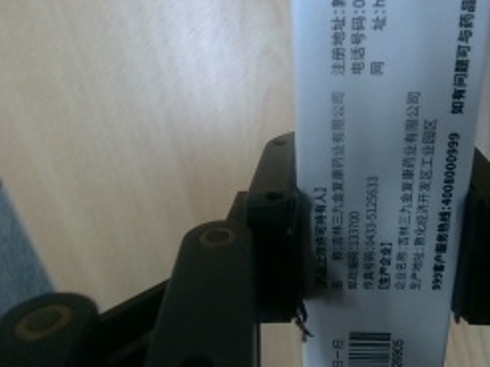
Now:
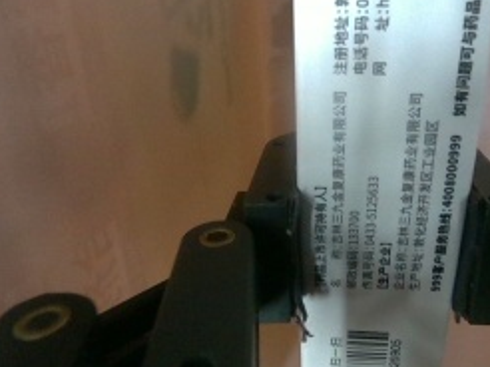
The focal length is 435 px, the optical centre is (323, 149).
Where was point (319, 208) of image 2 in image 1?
moved
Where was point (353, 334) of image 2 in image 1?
moved
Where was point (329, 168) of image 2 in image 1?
moved
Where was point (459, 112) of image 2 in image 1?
moved
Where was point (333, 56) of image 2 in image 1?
moved
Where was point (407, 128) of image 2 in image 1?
moved
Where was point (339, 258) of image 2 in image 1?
moved
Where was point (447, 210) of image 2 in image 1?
moved
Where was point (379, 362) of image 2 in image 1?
moved
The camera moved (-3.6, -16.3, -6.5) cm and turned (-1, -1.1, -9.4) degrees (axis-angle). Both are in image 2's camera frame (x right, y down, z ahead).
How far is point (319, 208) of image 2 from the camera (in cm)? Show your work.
In image 1: it moved, so can't triangulate
Depth by eye ~ 7.7 cm
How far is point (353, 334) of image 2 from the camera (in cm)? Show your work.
In image 1: it moved, so can't triangulate
Depth by eye ~ 8.6 cm
